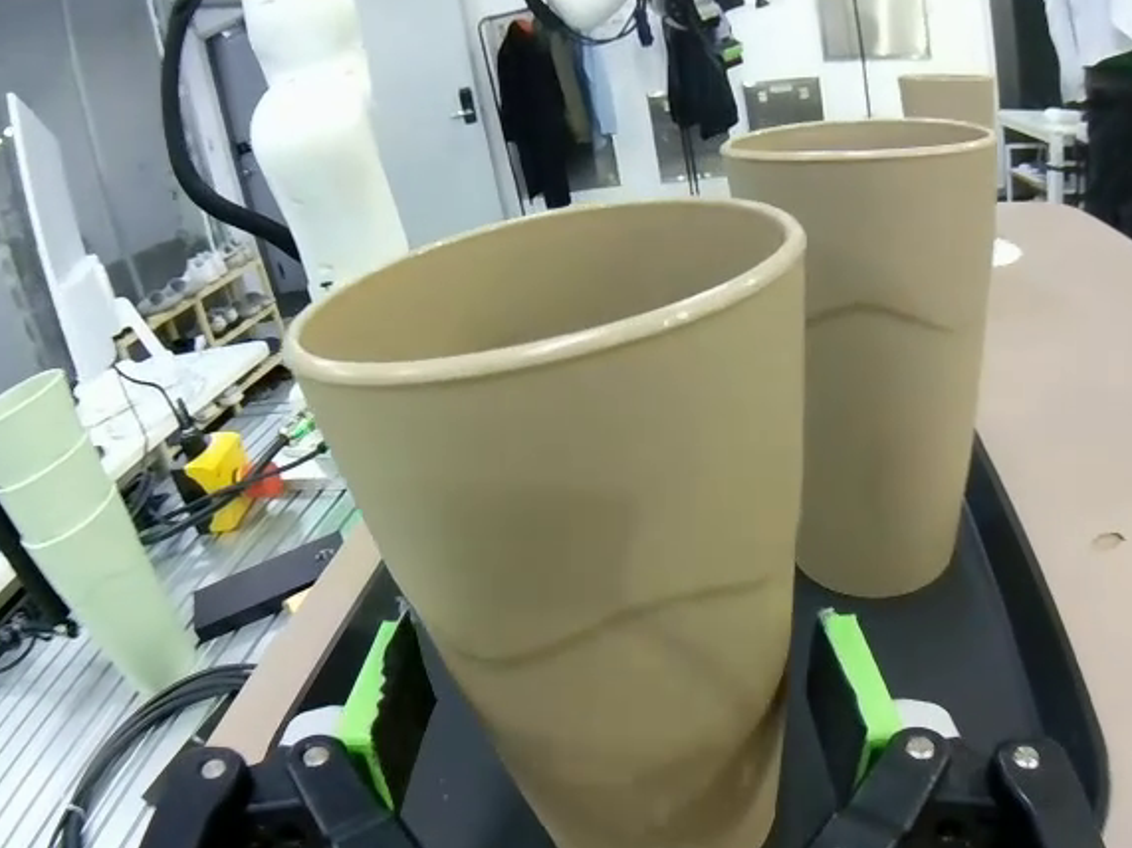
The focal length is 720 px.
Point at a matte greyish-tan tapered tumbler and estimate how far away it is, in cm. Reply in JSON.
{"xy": [554, 399], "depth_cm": 8.2}
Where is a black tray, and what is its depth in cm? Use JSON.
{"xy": [978, 646], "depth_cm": 21.4}
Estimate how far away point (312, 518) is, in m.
0.654
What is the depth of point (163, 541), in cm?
66.3
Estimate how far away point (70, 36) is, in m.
2.051
